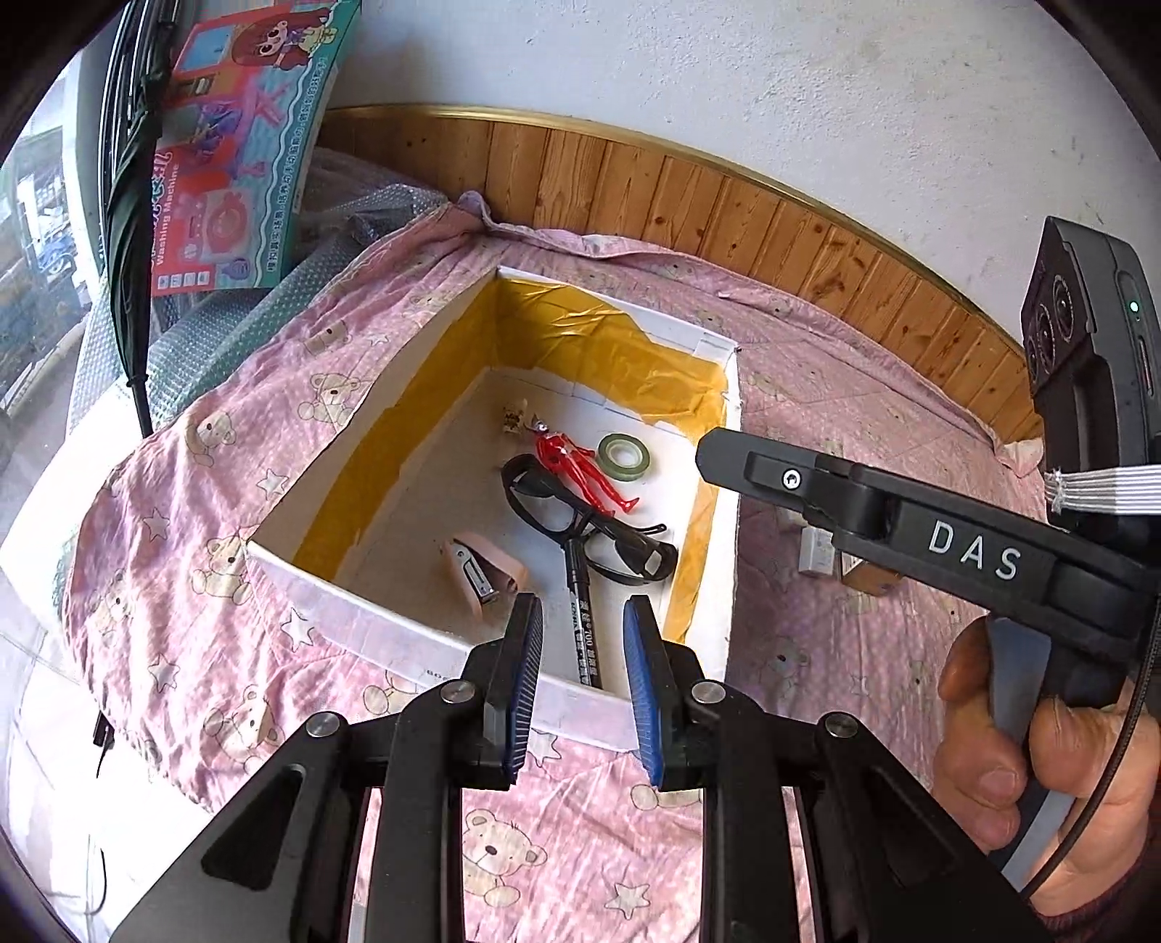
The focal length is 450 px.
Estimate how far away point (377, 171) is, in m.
0.527
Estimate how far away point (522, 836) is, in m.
0.205
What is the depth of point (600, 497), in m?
0.375
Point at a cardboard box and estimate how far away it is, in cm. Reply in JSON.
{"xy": [408, 476], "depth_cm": 33.9}
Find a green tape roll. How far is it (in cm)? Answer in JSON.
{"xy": [614, 447], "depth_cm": 41.0}
